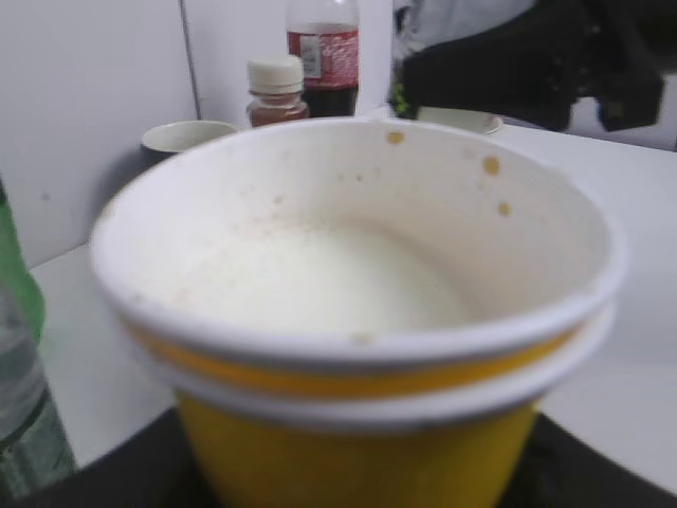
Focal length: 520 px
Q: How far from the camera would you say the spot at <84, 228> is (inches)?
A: 17.4 inches
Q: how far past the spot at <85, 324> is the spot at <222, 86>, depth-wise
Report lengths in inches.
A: 7.7 inches
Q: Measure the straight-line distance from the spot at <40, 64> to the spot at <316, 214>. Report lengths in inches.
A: 14.2 inches
